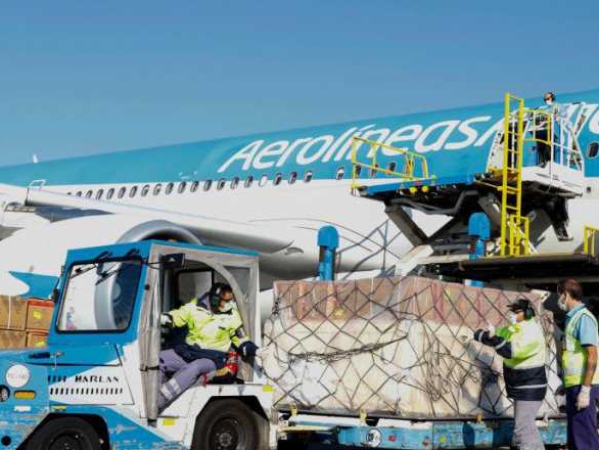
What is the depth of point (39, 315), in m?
9.891
